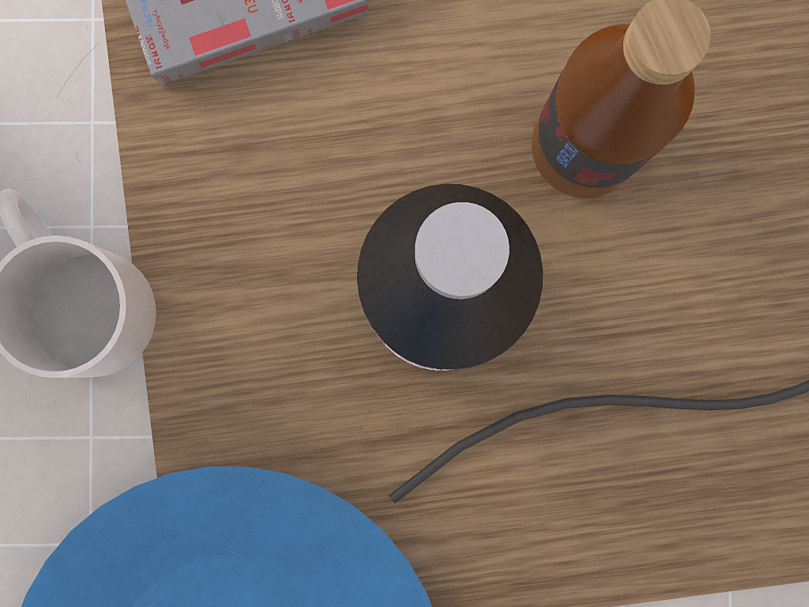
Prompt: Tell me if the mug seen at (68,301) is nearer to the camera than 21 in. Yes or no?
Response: No.

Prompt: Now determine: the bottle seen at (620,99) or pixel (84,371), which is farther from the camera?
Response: Pixel (84,371).

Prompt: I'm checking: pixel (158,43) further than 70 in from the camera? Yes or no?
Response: No.

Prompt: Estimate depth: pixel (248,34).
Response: Approximately 27.2 in.

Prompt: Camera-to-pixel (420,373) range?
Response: Approximately 27.8 in.

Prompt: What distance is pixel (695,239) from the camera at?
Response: Approximately 28.0 in.

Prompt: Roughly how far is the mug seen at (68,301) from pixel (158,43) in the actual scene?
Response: Approximately 5.9 in.

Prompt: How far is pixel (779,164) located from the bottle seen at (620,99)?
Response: Approximately 8.4 in.

